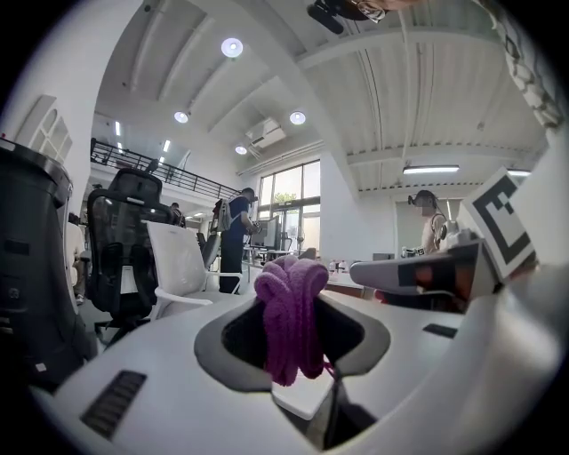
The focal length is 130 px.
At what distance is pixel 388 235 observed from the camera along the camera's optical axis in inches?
129.63

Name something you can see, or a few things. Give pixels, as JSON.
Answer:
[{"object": "cloth", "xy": [292, 315]}]

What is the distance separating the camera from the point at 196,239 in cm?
88.2

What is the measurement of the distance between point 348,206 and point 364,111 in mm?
2992

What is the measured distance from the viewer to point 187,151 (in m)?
4.321

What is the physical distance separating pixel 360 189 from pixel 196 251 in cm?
431.4

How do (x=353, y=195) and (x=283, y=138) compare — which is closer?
(x=353, y=195)

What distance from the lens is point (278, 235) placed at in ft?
5.750

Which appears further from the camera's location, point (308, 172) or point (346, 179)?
point (308, 172)

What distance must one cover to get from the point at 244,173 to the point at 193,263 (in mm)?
6561

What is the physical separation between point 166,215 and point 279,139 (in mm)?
5788

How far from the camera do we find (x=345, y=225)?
4000 millimetres

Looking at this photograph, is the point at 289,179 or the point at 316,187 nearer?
the point at 316,187

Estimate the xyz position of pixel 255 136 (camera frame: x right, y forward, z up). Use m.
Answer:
(-1.149, 4.448, 3.427)

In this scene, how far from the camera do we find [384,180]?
9.684 feet

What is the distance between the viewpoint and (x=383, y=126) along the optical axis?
144.0cm

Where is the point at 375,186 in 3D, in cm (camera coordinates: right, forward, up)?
(255.1, 333.2, 116.5)

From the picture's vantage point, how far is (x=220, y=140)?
5.183 metres
